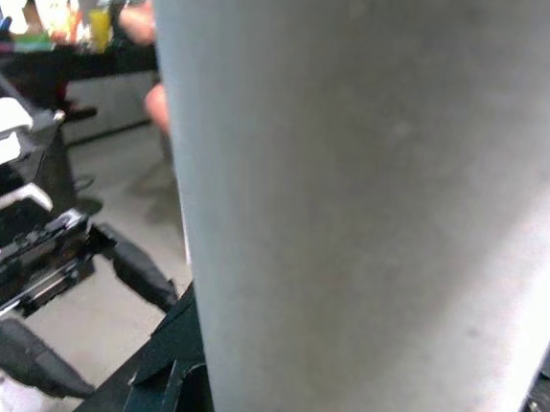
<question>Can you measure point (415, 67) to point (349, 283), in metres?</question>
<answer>Around 0.024 m</answer>
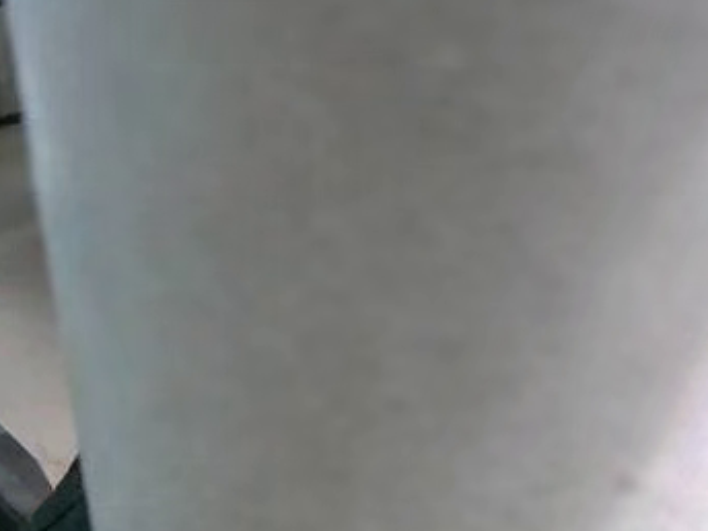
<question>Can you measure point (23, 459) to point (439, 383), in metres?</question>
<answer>Around 0.176 m</answer>
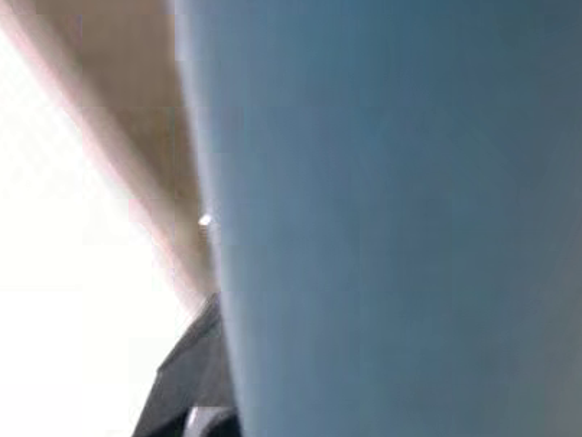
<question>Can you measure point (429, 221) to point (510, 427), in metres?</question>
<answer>Around 0.022 m</answer>
